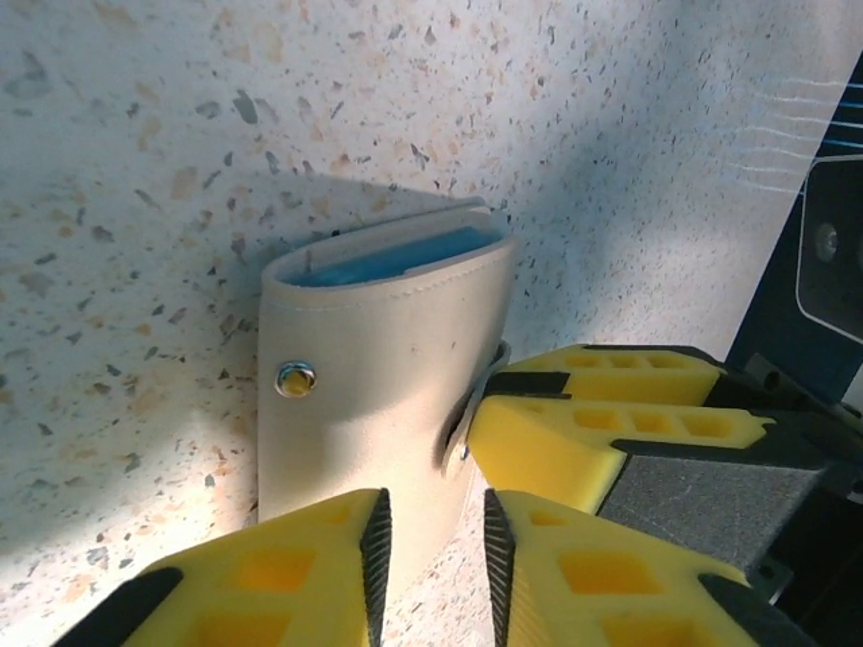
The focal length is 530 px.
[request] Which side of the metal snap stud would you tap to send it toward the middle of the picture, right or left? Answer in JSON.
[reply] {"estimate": "left"}
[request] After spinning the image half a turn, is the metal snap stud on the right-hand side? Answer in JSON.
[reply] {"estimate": "yes"}
